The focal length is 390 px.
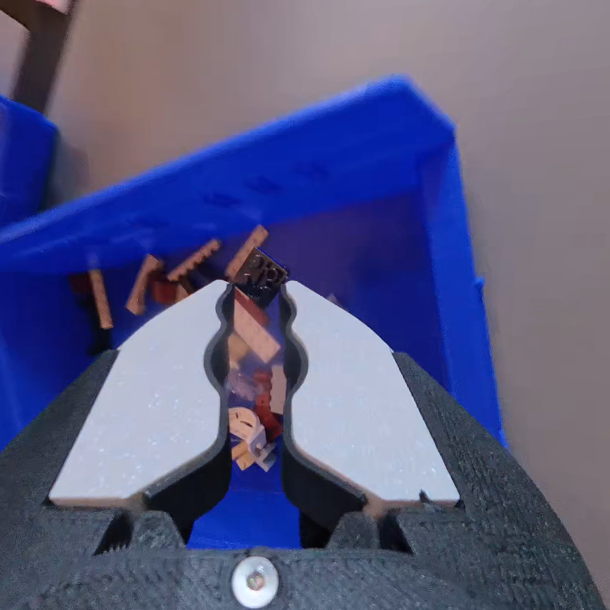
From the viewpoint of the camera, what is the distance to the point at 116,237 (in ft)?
0.723

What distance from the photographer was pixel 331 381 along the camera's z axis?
88 millimetres

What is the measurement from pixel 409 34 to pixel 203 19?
0.422 ft

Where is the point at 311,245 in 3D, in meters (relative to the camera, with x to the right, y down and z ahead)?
(0.001, -0.036, 0.242)

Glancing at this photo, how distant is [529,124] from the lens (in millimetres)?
202

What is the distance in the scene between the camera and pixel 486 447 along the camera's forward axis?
7.7 cm

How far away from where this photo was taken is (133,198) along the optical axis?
16.7 cm

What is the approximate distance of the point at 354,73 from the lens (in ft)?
0.731

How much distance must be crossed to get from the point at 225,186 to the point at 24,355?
0.671ft

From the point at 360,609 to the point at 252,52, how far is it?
0.891ft

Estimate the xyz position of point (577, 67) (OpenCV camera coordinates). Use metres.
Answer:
(0.118, -0.105, 0.194)

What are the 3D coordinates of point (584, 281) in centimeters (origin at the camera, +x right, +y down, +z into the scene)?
(12.9, -1.1, 20.5)

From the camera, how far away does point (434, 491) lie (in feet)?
0.221

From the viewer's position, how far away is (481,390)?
0.582 ft

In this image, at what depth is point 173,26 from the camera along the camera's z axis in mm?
252
